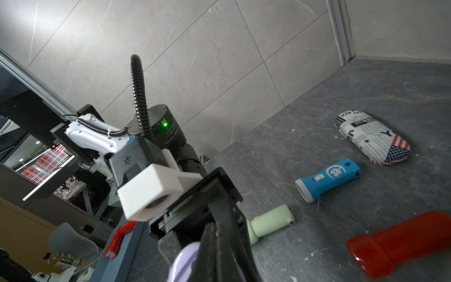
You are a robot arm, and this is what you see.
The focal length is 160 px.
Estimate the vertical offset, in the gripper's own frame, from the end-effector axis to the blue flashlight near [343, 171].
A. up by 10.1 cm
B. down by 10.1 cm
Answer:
B
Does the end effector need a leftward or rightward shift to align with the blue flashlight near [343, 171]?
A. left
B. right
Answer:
B
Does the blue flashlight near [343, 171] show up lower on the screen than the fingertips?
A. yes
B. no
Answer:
B
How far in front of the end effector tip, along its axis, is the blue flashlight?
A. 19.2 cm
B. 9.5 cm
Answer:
A
